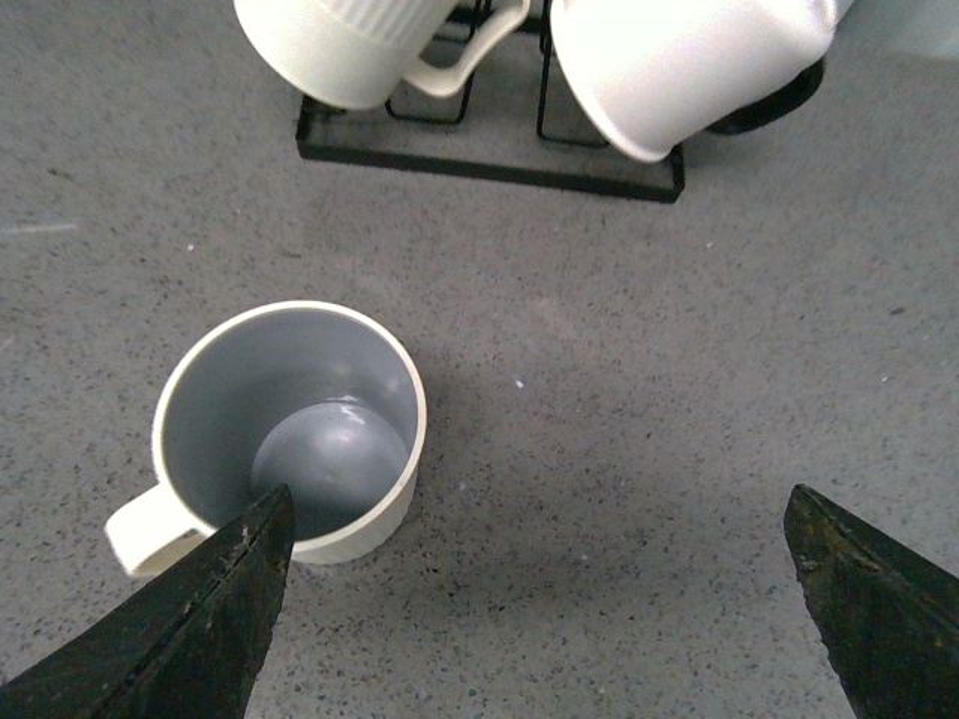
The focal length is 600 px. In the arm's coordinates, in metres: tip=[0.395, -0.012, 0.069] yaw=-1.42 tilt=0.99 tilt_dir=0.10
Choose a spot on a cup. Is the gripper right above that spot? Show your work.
Cup: pixel (297, 396)
Where the gripper would land: (466, 599)
Gap right in the picture ≈ -0.078 m
Gap up in the picture ≈ 0.080 m
Picture right, in the arm's axes = (cos(yaw), sin(yaw)) = (cos(-1.42), sin(-1.42)) = (0.150, -0.989)
Picture up, in the arm's axes = (-sin(yaw), cos(yaw)) = (0.989, 0.150)
Move = gap right * picture right + gap up * picture up = -0.078 * (0.150, -0.989) + 0.080 * (0.989, 0.150) = (0.067, 0.089) m
Target = tip + move = (0.395, -0.012) + (0.067, 0.089) = (0.462, 0.077) m
Distance to move = sqrt(0.067^2 + 0.089^2) = 0.111 m
Lined up (within 0.02 m)? 0.111 >= 0.02, so no
